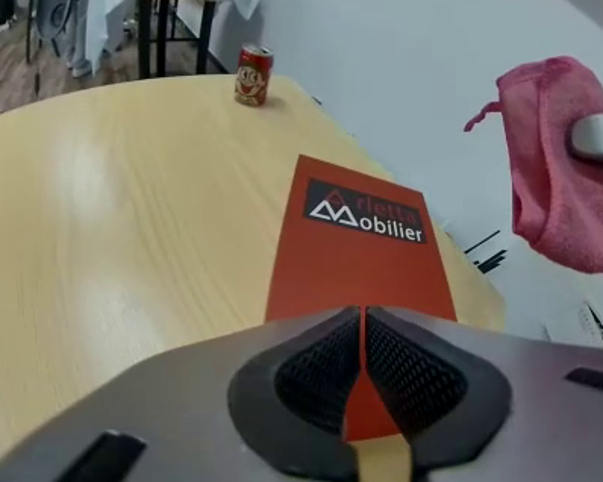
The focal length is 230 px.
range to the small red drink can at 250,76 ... 28.8 cm.
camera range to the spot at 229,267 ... 20.1 cm.
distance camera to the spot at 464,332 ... 7.5 cm.
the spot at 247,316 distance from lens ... 18.5 cm.
